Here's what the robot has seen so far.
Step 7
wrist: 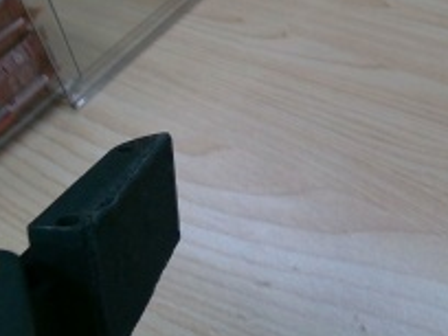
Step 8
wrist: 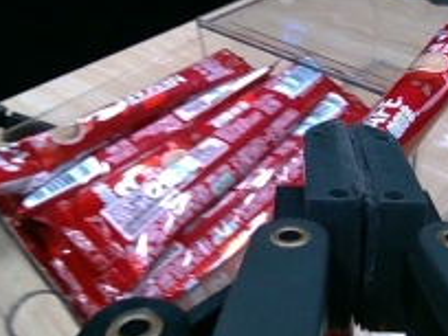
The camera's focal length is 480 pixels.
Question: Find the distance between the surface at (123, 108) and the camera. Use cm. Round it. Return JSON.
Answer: {"value_cm": 23}

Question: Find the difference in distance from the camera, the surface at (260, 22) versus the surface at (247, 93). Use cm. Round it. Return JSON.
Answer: {"value_cm": 8}

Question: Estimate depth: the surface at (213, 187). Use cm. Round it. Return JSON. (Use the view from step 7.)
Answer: {"value_cm": 23}

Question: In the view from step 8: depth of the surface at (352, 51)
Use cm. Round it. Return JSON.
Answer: {"value_cm": 40}

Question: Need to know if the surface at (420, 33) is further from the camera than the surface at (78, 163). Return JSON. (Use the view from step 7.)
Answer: {"value": true}

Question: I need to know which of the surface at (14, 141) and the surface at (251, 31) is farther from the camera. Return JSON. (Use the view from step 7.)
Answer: {"value": "surface at (251, 31)"}

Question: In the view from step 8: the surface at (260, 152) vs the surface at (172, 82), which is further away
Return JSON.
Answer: {"value": "surface at (172, 82)"}

